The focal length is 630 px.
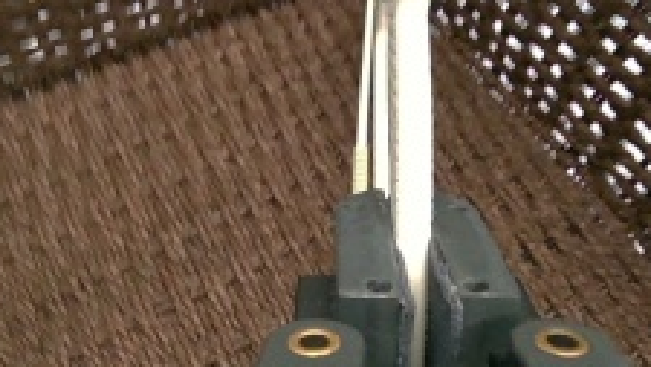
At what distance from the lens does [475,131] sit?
0.281 m

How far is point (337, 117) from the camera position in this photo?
0.285 metres

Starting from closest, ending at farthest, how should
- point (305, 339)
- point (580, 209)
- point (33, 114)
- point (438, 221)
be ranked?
point (305, 339)
point (438, 221)
point (580, 209)
point (33, 114)

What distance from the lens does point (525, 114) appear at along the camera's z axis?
0.282m

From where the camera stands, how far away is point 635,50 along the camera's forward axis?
209mm

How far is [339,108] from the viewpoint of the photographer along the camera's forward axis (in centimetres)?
28.7

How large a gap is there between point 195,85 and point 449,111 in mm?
118

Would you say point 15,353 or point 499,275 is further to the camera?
point 15,353

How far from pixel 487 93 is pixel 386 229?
0.213 meters

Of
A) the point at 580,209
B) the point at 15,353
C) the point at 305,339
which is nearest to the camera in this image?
the point at 305,339

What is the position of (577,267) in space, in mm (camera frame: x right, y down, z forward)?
(100, 33, 245)

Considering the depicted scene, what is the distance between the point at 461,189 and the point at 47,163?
176 millimetres

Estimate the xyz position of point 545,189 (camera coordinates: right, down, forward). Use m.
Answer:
(0.093, 0.003, 0.264)

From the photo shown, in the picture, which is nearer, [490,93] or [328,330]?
[328,330]

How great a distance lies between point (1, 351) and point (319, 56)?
0.606 feet

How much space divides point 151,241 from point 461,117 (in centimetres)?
14.5

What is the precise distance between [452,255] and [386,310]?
0.014 m

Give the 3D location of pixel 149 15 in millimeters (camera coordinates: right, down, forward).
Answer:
(-82, -78, 296)

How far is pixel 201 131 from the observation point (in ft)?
0.921

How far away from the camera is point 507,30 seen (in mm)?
267

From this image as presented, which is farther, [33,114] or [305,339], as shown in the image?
[33,114]

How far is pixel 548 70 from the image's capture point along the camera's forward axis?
0.255 m

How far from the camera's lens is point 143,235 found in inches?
9.95
